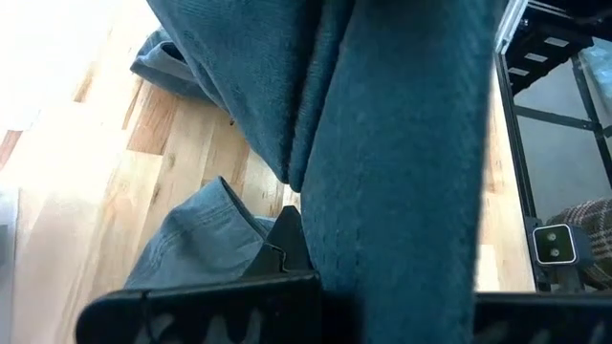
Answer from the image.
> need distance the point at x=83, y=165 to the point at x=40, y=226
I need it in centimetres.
~6.6 centimetres
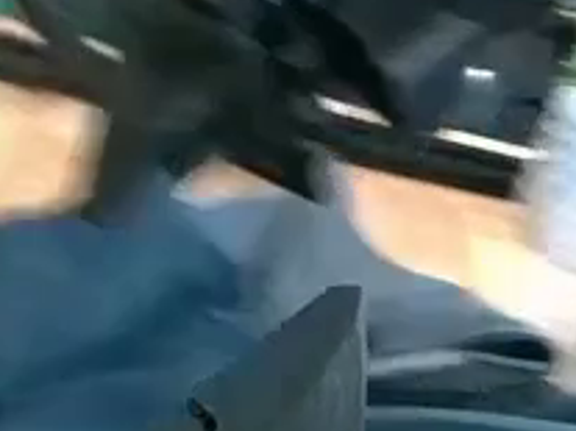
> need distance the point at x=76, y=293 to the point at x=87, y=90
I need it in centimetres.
~46.0 centimetres
